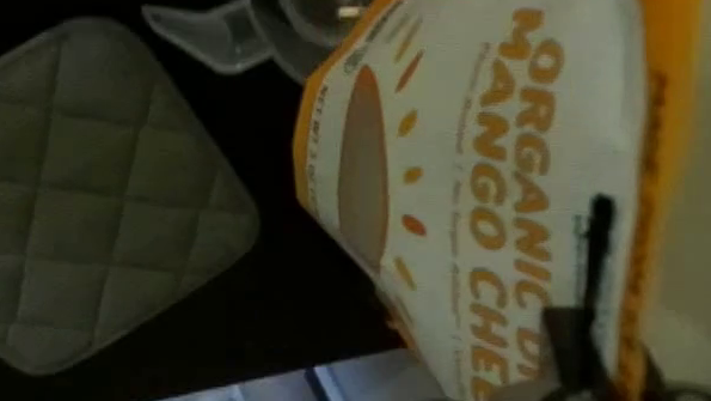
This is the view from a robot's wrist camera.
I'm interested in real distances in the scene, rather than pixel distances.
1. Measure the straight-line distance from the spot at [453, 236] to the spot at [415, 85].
Approximately 3.9 cm.
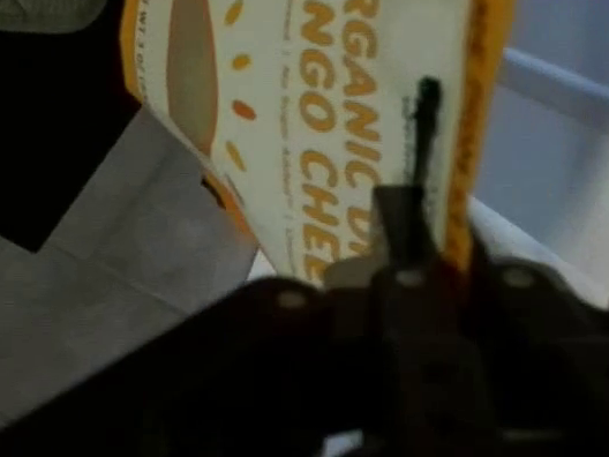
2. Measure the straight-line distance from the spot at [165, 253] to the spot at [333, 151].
Approximately 134.0 cm.
